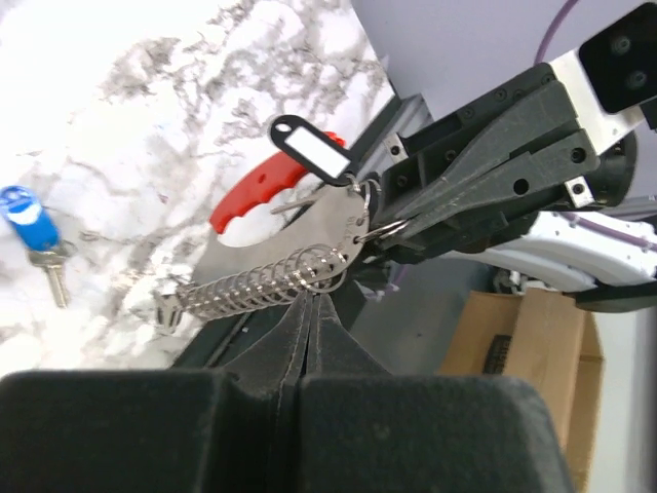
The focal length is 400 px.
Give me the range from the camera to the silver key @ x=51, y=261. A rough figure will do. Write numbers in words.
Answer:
twenty-nine centimetres
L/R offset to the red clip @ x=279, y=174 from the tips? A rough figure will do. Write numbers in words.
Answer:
left by two centimetres
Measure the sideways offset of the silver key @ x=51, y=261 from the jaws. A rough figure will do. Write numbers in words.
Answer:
left by twenty centimetres
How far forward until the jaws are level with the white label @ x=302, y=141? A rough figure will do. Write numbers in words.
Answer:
eight centimetres
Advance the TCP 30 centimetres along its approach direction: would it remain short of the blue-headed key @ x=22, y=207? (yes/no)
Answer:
no
